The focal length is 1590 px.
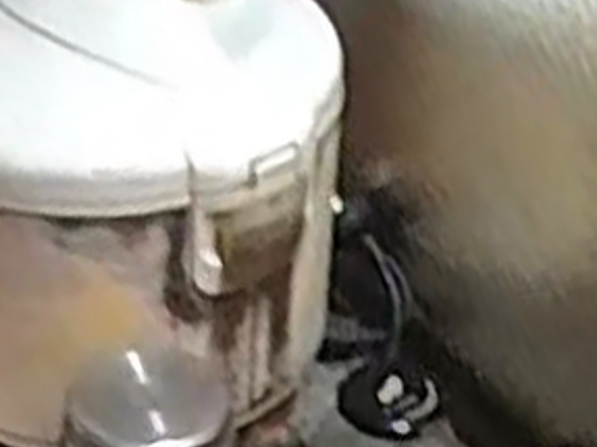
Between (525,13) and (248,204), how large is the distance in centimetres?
19.4

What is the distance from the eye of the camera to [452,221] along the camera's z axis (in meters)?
0.990

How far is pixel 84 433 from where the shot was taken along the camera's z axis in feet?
2.651

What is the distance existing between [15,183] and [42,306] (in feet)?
0.280

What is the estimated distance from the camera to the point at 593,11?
0.852 meters

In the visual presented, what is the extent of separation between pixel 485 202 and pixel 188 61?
0.205m

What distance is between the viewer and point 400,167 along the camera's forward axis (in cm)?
101.3

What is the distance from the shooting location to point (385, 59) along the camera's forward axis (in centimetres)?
98.6

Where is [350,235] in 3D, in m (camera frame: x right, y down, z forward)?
(0.033, 0.008, 1.032)

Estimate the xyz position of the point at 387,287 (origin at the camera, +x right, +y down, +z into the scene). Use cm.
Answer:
(5.6, 4.1, 102.6)

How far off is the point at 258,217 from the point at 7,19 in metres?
0.167

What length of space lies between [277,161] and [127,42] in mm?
109

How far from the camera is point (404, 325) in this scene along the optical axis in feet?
3.337

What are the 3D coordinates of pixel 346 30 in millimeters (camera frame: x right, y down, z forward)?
(28, -117, 984)

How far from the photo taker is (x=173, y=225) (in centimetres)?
82.8

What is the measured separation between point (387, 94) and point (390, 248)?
0.325 feet

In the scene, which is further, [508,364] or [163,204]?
[508,364]

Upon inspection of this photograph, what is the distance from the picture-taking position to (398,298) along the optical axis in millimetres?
1022

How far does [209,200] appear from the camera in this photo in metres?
0.823

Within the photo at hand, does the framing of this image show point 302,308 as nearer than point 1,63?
No
